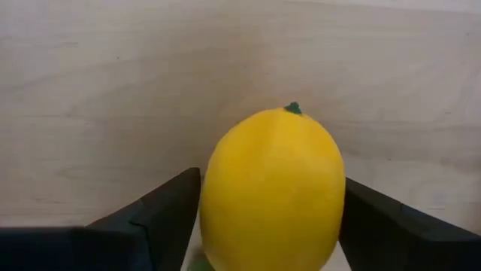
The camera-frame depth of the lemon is 7.8 cm.
